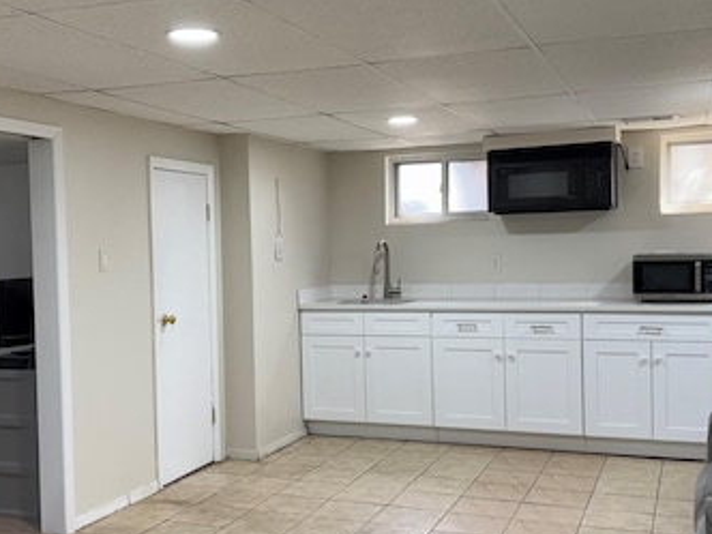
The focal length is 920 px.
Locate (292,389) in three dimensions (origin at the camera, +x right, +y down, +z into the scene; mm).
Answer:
(-469, 900, 6698)

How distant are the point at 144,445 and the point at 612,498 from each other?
2.64m

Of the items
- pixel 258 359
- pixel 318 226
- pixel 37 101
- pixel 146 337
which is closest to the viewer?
pixel 37 101

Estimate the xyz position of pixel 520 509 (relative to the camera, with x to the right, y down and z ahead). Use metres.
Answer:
(0.87, 1.30, 4.97)

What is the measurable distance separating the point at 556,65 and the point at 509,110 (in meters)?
1.35

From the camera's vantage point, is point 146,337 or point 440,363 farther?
point 440,363

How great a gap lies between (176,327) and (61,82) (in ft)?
6.35

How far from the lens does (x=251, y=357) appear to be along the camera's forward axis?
238 inches

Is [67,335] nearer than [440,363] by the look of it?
Yes

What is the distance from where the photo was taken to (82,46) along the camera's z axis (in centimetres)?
330

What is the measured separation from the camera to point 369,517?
482 cm

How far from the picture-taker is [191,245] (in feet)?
18.7

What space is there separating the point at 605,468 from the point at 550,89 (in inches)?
99.0

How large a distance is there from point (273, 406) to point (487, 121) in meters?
2.40

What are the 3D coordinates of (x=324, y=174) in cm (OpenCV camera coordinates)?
(-26, -74, 740)

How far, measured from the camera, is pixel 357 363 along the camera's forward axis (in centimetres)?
668

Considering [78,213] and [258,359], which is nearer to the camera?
[78,213]

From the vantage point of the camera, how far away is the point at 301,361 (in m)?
6.81

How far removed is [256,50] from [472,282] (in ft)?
12.9

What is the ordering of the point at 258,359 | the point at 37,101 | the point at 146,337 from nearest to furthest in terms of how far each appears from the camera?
the point at 37,101, the point at 146,337, the point at 258,359

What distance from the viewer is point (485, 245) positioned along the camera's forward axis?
708 cm

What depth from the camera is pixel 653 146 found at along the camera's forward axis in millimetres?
6686

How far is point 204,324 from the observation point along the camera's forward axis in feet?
19.2
